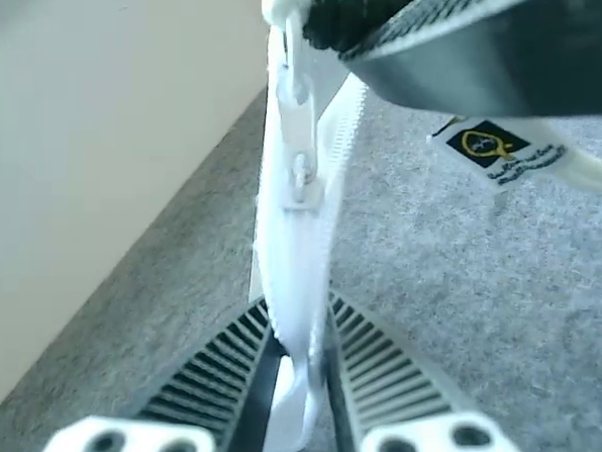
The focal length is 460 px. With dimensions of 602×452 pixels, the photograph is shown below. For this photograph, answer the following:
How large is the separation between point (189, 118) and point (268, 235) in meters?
0.42

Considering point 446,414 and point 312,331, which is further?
point 312,331

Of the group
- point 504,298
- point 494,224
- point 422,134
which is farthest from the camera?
point 422,134

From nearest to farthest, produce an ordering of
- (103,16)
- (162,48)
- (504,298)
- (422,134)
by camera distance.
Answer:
(504,298) → (422,134) → (103,16) → (162,48)

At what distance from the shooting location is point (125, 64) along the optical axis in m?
0.44

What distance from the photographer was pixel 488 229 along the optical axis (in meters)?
0.27

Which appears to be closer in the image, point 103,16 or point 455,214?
point 455,214

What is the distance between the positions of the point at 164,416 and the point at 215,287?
29.4 centimetres

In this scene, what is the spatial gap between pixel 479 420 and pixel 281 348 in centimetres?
5.7

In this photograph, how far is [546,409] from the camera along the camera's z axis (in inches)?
7.89

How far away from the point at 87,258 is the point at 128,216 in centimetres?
5.7

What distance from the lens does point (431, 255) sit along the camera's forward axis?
282 mm

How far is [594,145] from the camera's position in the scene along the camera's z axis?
0.27m

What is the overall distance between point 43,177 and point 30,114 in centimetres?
5.5

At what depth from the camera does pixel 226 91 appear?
0.54 m

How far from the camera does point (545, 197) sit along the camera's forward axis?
268 mm

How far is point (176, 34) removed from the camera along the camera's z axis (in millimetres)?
479

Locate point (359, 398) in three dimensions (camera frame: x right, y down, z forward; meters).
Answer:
(0.011, 0.033, 0.087)

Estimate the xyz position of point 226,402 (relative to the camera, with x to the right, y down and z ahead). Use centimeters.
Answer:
(-1.5, 3.5, 9.1)

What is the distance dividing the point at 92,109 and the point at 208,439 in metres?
0.42

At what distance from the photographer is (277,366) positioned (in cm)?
11.9

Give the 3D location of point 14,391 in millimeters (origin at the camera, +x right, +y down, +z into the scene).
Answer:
(-266, 154, 429)

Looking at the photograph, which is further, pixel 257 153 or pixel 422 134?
pixel 257 153
